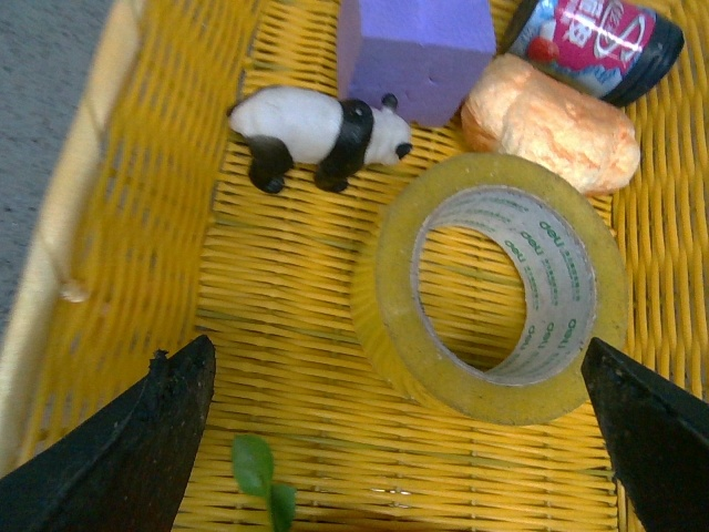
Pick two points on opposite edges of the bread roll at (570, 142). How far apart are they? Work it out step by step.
True size ≈ 9.3 cm
Edges: (470, 92), (634, 174)
Size in pixels = √((634 - 470)² + (174 - 92)²) = 183 px
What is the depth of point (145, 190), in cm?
16.2
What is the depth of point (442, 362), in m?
0.160
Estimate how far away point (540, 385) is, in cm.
16.7
